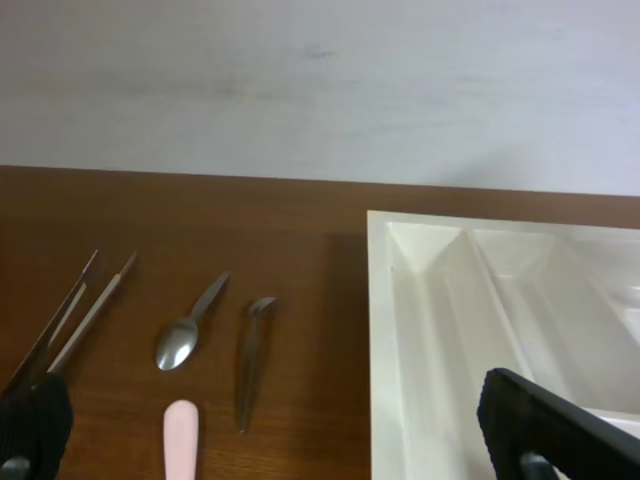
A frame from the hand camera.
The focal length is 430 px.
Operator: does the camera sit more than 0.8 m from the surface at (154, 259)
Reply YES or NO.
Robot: NO.
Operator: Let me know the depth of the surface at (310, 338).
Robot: 0.352 m.
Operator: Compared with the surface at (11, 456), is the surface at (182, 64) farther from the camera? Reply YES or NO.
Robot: YES.
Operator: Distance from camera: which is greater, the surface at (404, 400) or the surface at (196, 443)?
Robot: The surface at (404, 400).
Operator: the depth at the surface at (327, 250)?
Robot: 0.466 m.
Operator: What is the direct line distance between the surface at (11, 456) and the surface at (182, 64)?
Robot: 0.557 m.
